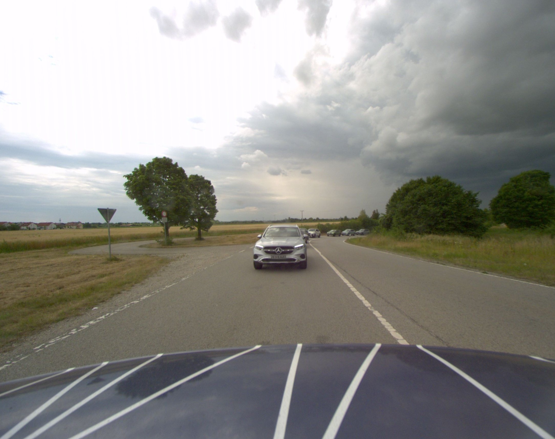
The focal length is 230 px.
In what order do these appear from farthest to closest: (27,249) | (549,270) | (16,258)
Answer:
(27,249) > (16,258) > (549,270)

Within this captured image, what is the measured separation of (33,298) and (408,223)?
26.9 meters

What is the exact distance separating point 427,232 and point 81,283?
85.1ft

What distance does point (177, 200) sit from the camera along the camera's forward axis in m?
22.6

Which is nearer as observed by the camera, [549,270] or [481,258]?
[549,270]

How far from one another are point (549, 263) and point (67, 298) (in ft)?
52.0

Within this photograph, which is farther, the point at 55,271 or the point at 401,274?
the point at 55,271

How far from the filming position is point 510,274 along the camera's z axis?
700 cm

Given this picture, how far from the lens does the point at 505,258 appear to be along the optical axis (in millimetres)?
9650

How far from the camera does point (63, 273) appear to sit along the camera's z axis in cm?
1027

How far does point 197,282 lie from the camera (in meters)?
7.36

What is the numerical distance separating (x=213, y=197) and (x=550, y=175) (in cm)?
5185

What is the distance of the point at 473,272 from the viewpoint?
7756 millimetres

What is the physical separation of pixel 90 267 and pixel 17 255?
11098mm

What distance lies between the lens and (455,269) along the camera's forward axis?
27.3ft

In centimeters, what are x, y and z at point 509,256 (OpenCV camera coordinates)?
(1120, 178, 1005)

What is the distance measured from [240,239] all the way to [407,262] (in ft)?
69.7

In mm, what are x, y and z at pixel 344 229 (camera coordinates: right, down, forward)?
(20245, 2896, 66961)

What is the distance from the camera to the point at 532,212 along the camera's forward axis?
1373 inches

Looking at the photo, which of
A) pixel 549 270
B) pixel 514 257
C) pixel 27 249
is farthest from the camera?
pixel 27 249

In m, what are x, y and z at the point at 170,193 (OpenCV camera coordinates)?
(-9.56, -2.28, 22.50)

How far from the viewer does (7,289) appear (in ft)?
26.5

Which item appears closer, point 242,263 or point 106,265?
point 242,263
